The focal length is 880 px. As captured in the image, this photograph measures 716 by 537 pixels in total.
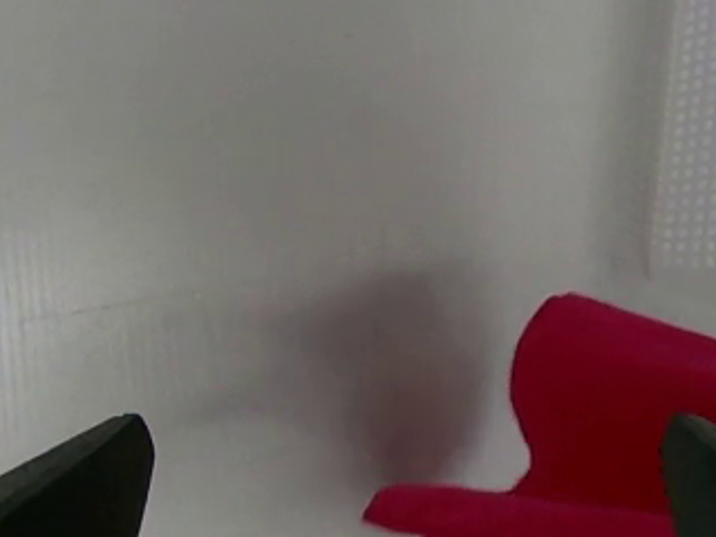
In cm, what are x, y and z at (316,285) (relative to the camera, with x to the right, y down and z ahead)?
(-2.0, 0.9, 44.5)

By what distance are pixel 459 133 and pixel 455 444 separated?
180 mm

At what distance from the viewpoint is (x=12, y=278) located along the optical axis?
0.351 m

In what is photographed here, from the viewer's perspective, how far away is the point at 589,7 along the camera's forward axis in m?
0.582

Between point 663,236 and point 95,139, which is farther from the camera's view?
point 663,236

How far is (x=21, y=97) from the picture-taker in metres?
0.354

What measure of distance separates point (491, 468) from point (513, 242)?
0.140 m

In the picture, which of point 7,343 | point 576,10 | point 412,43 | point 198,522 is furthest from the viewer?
point 576,10

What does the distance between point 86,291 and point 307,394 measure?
4.94 inches

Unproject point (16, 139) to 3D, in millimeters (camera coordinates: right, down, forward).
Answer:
(-132, -49, 353)

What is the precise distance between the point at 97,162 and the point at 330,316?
0.139 meters

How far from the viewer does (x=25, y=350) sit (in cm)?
35.5

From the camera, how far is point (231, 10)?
412 millimetres

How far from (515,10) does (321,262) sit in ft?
0.688

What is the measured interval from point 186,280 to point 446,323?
167mm

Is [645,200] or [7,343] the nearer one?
[7,343]

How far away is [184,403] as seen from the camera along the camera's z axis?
1.307ft

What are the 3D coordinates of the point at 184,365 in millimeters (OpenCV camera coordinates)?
(-78, 44, 398)

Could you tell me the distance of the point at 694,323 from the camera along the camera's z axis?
66.5 centimetres

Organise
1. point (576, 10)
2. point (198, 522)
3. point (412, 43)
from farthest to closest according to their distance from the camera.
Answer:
point (576, 10) > point (412, 43) > point (198, 522)

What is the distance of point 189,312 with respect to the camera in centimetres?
40.0

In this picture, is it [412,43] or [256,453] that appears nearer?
[256,453]

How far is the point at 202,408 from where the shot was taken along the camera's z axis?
404 millimetres
